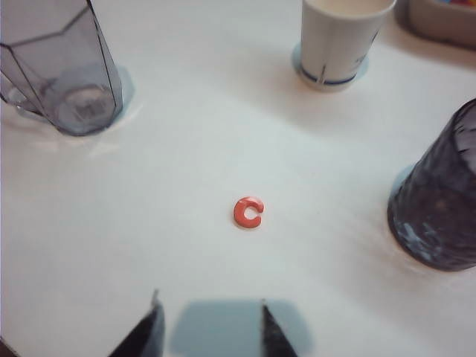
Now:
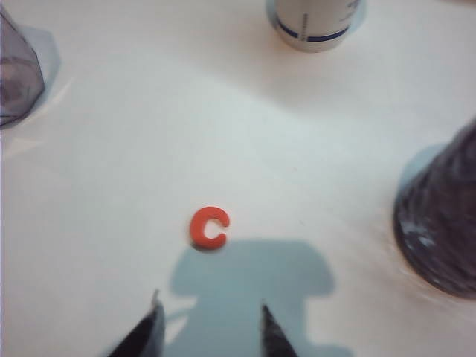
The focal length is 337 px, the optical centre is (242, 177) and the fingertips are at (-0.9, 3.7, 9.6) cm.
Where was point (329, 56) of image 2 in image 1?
[340, 96]
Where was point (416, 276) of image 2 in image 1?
[405, 253]
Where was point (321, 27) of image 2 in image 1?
[334, 74]
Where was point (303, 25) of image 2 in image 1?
[322, 72]
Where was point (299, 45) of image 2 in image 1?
[317, 87]
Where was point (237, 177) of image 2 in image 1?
[269, 177]
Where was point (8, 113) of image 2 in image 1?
[93, 123]
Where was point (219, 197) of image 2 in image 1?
[256, 189]
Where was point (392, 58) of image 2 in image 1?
[387, 99]
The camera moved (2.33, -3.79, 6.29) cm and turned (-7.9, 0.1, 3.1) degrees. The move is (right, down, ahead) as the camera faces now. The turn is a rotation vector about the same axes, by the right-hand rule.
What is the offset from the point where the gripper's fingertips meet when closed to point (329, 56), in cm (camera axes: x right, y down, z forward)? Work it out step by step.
In image 1: (340, 96)
Lens distortion: small
Without the rotation = (340, 96) rotated by (7.9, -0.1, -3.1) degrees = (338, 39)
Parallax in y = 39 - 56 = -17 px
Pixels from centre = 39 - 177 = -138 px
Depth = (focal length * move down - pixels from centre * move ahead) / parallax = (337 * (-3.79) - (-138) * 6.29) / (-17) = (-1277.23 - (-868.02)) / (-17) = -409.21 / (-17) = 24.1 cm
Right of the camera = (x - centre x) * depth / focal length = (329 - 242) * 24.1 / 337 = 6.2 cm
Down from the camera = (y - centre y) * depth / focal length = (56 - 177) * 24.1 / 337 = -8.7 cm
Offset = (right, down, depth) - fingertips = (6.2, -8.7, 24.1) - (-0.9, 3.7, 9.6) = (7.1, -12.4, 14.5) cm
Between the fingers? no
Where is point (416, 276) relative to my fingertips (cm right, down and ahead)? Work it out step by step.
In image 1: (405, 253)
Lens distortion: small
Without the rotation = (405, 253) rotated by (7.9, -0.1, -3.1) degrees = (404, 197)
Parallax in y = 197 - 276 = -79 px
Pixels from centre = 197 - 177 = 20 px
Depth = (focal length * move down - pixels from centre * move ahead) / parallax = (337 * (-3.79) - 20 * 6.29) / (-79) = (-1277.23 - 125.8) / (-79) = -1403.03 / (-79) = 17.8 cm
Right of the camera = (x - centre x) * depth / focal length = (416 - 242) * 17.8 / 337 = 9.2 cm
Down from the camera = (y - centre y) * depth / focal length = (276 - 177) * 17.8 / 337 = 5.2 cm
Offset = (right, down, depth) - fingertips = (9.2, 5.2, 17.8) - (-0.9, 3.7, 9.6) = (10.1, 1.5, 8.2) cm
Between the fingers? no
